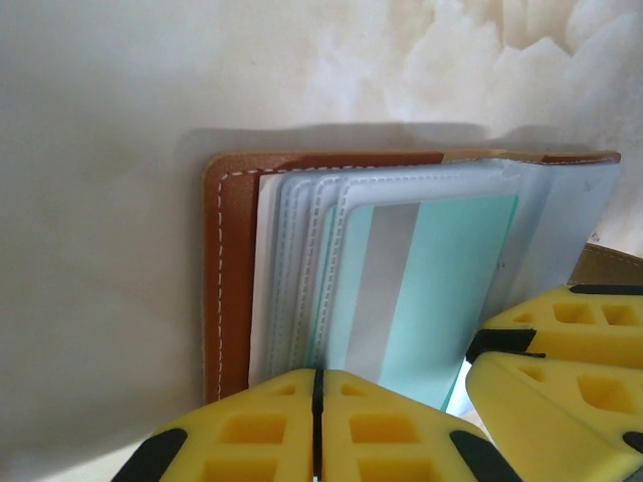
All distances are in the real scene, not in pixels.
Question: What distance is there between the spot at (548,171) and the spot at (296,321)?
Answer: about 79 millimeters

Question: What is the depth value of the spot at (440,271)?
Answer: about 100 millimeters

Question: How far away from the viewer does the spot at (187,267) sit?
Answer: about 75 millimeters

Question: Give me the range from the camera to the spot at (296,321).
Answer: about 85 millimeters

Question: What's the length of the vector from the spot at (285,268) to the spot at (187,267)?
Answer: about 19 millimeters

